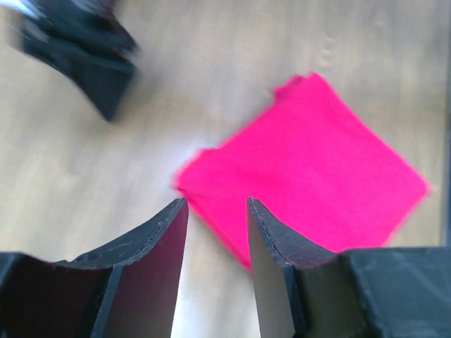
### right of the claw: the cloth near (328, 177)? True or false?
true

### Give the along-axis distance from the fingertip plane to the cloth near (328, 177). I need it in inches.
4.5

